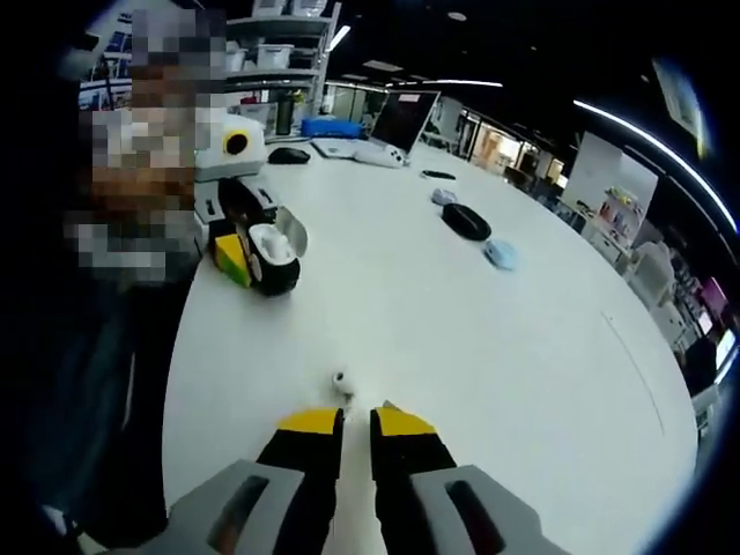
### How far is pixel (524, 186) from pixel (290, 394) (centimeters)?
597 centimeters

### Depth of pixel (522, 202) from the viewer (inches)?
27 inches

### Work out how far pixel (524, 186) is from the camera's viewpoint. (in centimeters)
417 centimeters

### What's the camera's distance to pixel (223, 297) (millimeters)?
176 millimeters

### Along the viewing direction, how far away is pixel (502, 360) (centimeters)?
17 centimeters

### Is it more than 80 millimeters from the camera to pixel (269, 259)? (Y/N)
Y

